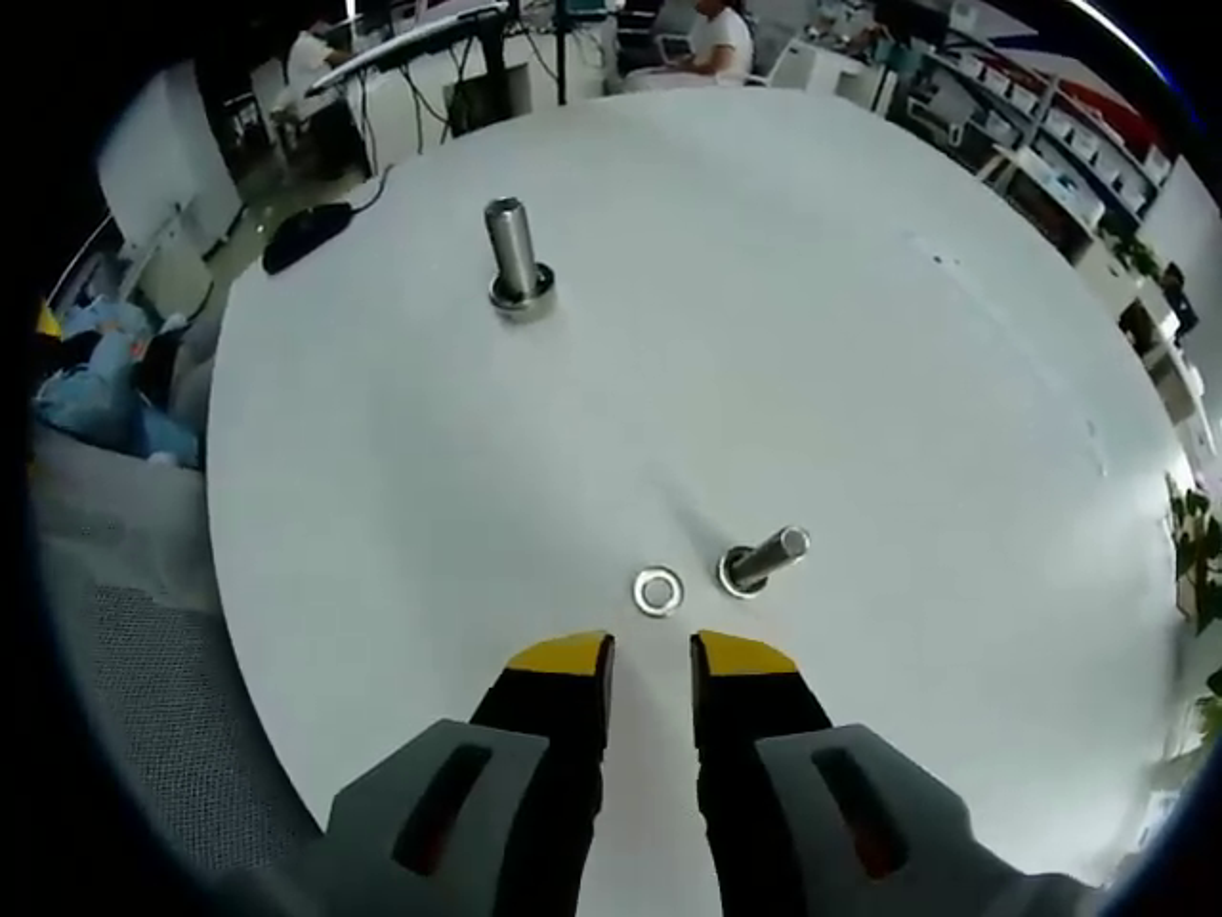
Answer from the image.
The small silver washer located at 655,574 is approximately 2 cm in width.
